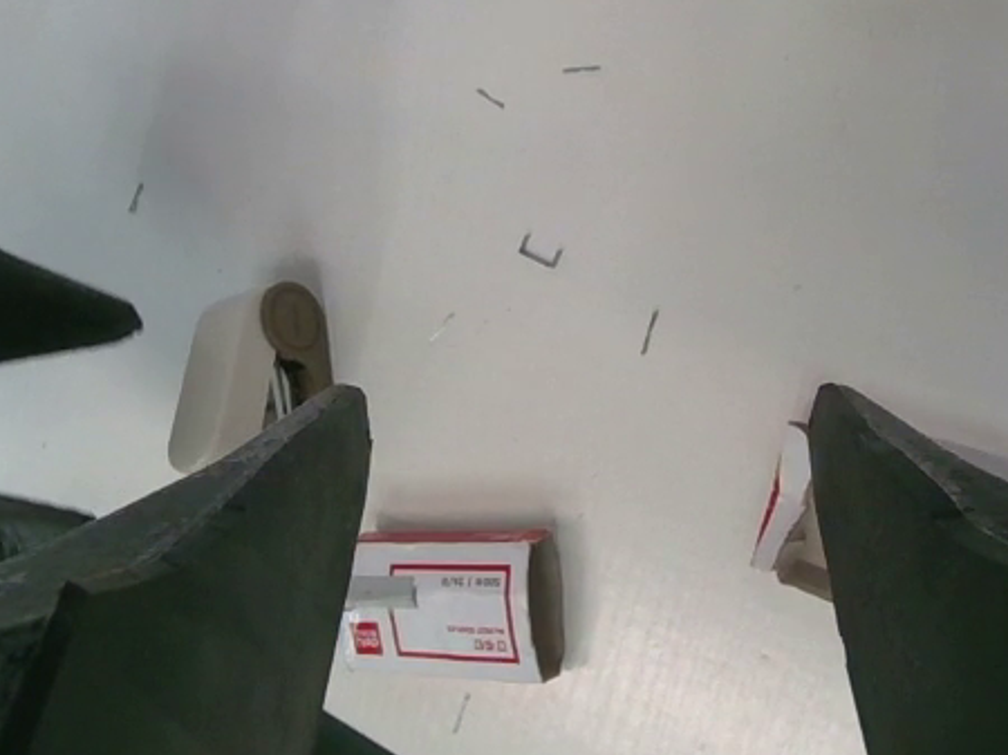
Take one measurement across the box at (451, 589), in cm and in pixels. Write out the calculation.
Physical size ≈ 3.9 cm
Edges: (451, 532), (451, 677)
Apparent size = 677 - 532 = 145 px
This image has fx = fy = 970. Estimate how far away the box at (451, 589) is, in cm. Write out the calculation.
Depth = focal length × physical size / apparent size = 970 × 3.9 / 145 = 26.1 cm
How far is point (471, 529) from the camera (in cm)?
28.2
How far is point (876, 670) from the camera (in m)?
0.12
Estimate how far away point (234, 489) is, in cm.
9.9
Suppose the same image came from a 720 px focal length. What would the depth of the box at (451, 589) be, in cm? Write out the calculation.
Depth = focal length × physical size / apparent size = 720 × 3.9 / 145 = 19.4 cm
